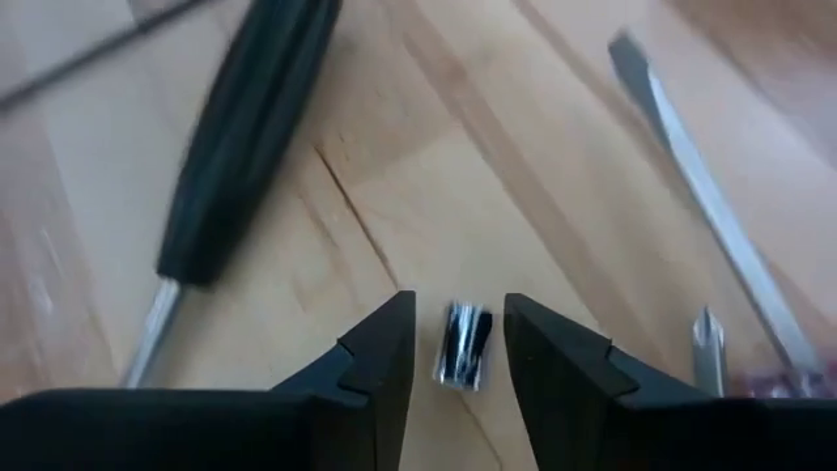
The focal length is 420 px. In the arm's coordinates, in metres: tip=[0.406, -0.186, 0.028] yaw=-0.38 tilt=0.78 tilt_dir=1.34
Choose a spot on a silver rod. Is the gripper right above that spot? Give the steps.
Silver rod: pixel (170, 292)
Going straight down, the gripper lands at: (463, 320)
Gap right in the picture: about -0.092 m
Gap up in the picture: about 0.013 m
Picture right, in the arm's axes = (cos(yaw), sin(yaw)) = (cos(-0.38), sin(-0.38)) = (0.929, -0.371)
Picture up, in the arm's axes = (-sin(yaw), cos(yaw)) = (0.371, 0.929)
Move = gap right * picture right + gap up * picture up = -0.092 * (0.929, -0.371) + 0.013 * (0.371, 0.929) = (-0.081, 0.046) m
Target = tip + move = (0.406, -0.186) + (-0.081, 0.046) = (0.325, -0.140) m
Distance to move = sqrt((-0.081)^2 + 0.046^2) = 0.093 m
Lined up (within 0.02 m)? 0.093 >= 0.02, so no
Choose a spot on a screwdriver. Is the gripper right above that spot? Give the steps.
Screwdriver: pixel (263, 85)
Going straight down, the gripper lands at: (463, 320)
Gap right in the picture: about -0.056 m
Gap up in the picture: about 0.068 m
Picture right, in the arm's axes = (cos(yaw), sin(yaw)) = (cos(-0.38), sin(-0.38)) = (0.929, -0.371)
Picture up, in the arm's axes = (-sin(yaw), cos(yaw)) = (0.371, 0.929)
Move = gap right * picture right + gap up * picture up = -0.056 * (0.929, -0.371) + 0.068 * (0.371, 0.929) = (-0.027, 0.084) m
Target = tip + move = (0.406, -0.186) + (-0.027, 0.084) = (0.379, -0.102) m
Distance to move = sqrt((-0.027)^2 + 0.084^2) = 0.088 m
Lined up (within 0.02 m)? 0.088 >= 0.02, so no
